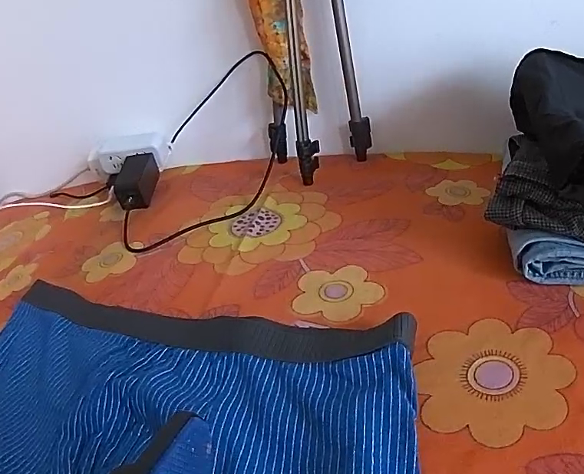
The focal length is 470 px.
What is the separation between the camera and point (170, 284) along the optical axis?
0.411m

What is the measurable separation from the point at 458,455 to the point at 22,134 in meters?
0.811

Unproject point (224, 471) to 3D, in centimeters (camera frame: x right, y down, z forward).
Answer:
(-4.1, 12.0, 22.6)

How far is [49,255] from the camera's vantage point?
52.1 centimetres

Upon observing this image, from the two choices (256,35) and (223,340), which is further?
(256,35)

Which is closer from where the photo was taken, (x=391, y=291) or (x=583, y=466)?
(x=583, y=466)

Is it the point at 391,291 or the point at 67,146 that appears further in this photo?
the point at 67,146

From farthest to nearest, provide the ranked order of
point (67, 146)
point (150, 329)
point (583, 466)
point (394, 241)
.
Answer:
point (67, 146) → point (394, 241) → point (150, 329) → point (583, 466)

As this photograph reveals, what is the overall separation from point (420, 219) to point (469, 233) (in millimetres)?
52

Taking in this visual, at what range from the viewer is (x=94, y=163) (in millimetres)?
647

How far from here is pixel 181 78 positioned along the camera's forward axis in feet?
1.996

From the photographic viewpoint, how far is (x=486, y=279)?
1.117 ft

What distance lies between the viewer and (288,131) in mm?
609

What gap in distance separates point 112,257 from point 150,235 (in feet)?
0.161

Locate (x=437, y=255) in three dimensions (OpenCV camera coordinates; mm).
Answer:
(121, 14, 380)

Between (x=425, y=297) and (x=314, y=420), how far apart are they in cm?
13.7

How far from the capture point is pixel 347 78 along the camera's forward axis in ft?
1.756

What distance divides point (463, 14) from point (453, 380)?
430 mm

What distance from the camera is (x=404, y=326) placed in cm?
28.1

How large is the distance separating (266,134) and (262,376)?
0.406 metres

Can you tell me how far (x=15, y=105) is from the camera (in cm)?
69.3

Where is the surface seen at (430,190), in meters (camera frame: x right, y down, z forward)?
(0.146, -0.051, 0.487)

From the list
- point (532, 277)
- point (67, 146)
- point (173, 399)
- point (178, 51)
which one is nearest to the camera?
point (173, 399)
